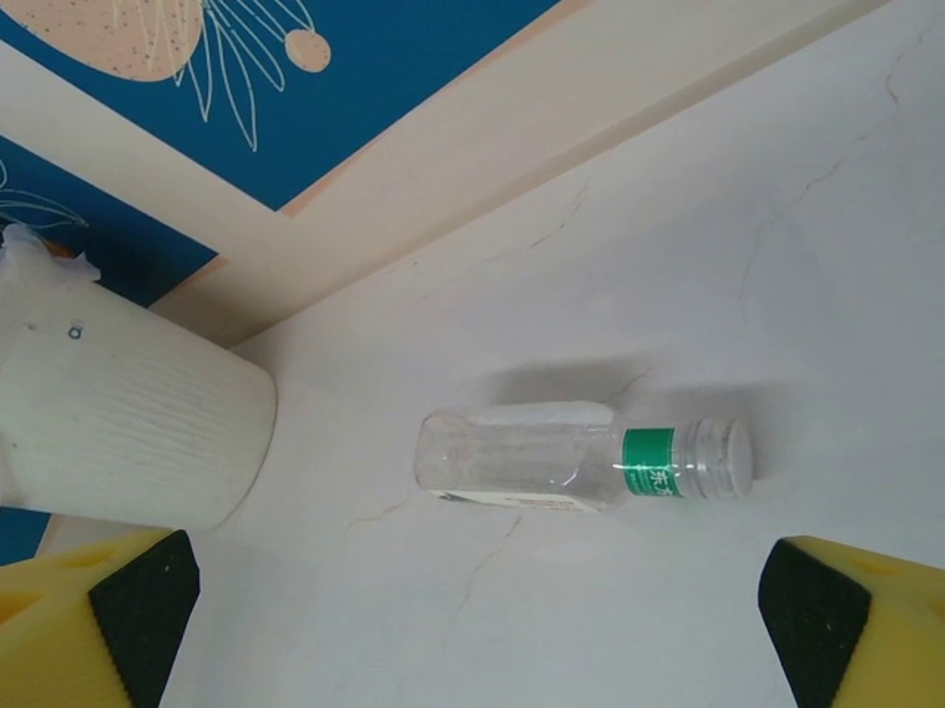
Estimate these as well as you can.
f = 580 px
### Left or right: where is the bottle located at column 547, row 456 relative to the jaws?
That's right.

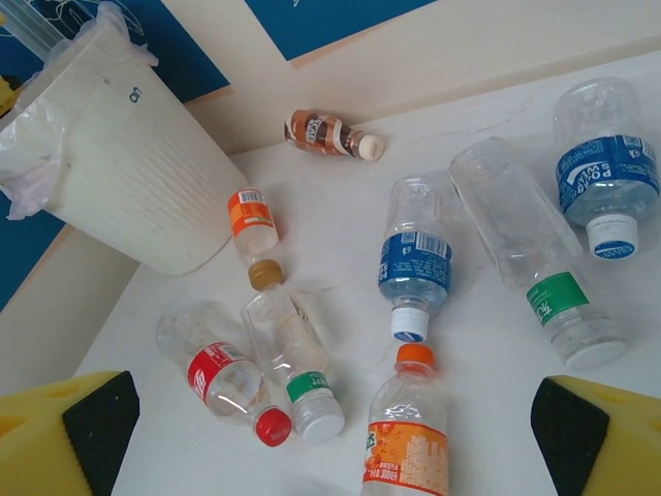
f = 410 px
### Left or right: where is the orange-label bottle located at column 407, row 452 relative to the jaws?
That's right.

